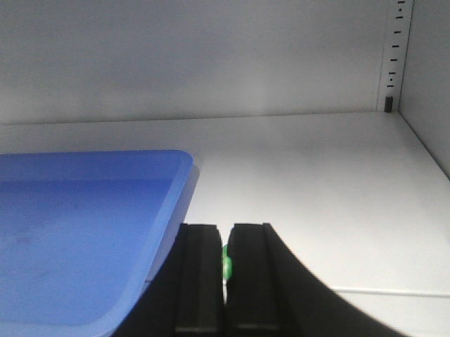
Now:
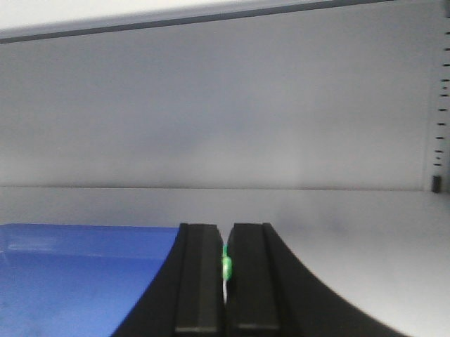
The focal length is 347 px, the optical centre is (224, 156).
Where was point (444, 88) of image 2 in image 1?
[399, 9]
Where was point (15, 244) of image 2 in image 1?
out of view
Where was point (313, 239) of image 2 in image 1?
[275, 155]
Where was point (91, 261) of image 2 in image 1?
[70, 184]
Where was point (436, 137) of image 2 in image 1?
[391, 60]
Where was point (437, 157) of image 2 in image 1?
[390, 79]
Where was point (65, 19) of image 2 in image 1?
out of view
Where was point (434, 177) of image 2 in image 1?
[387, 98]
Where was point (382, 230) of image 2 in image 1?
[337, 145]
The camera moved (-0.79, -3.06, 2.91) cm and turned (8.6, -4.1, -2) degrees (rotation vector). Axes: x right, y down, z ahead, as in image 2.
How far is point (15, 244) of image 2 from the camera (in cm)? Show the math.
In image 1: out of view, so can't triangulate
Estimated depth: about 46.3 cm
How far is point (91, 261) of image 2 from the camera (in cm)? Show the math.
In image 1: (70, 184)
Lens distortion: small
Without the rotation = (70, 184) rotated by (-8.6, 4.1, 2) degrees = (94, 231)
Disparity in y = 231 - 261 = -30 px
Pixels from centre = 231 - 156 = 75 px
Depth = (focal length * move down - pixels from centre * move ahead) / disparity = (347 * (-3.06) - 75 * 2.91) / (-30) = (-1061.82 - 218.25) / (-30) = -1280.07 / (-30) = 42.7 cm
